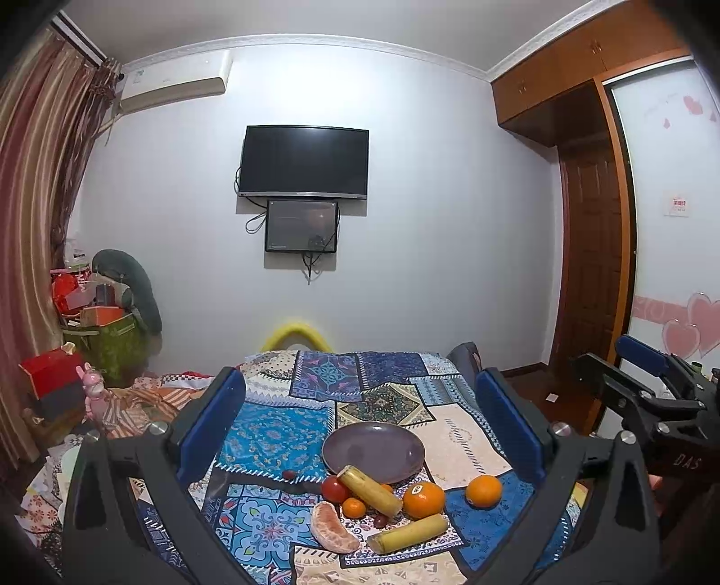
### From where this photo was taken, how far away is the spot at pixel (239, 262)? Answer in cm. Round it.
From the lens, the spot at pixel (239, 262) is about 147 centimetres away.

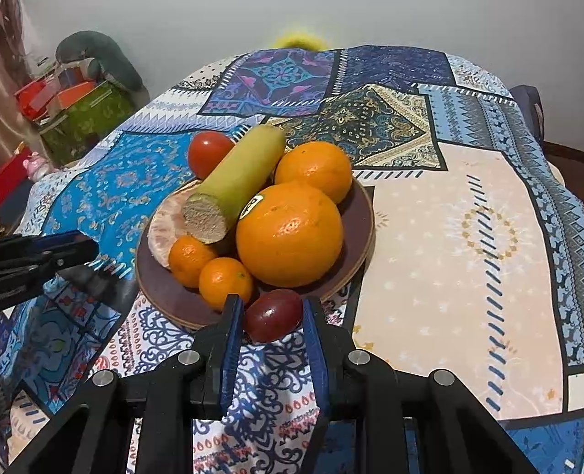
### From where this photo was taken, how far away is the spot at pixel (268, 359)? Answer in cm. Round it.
From the lens, the spot at pixel (268, 359) is about 16 centimetres away.

